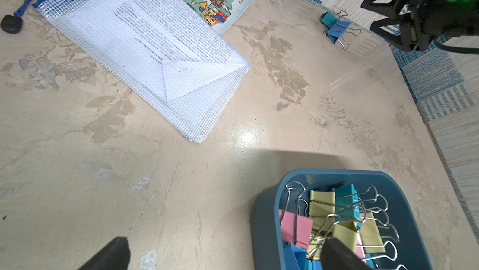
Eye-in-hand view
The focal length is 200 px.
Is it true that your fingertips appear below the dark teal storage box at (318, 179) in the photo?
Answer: Yes.
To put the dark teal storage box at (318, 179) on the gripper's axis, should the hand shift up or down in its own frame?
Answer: Shift down.
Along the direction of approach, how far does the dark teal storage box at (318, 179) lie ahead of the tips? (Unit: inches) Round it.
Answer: Still 5 inches.
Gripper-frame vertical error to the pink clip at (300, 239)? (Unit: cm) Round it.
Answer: Shift 11 centimeters down.
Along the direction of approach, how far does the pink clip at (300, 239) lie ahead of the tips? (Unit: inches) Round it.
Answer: Still 4 inches.
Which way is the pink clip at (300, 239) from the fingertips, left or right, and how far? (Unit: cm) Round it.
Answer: Probably 8 centimeters right.
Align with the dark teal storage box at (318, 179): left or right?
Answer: Looks like right.
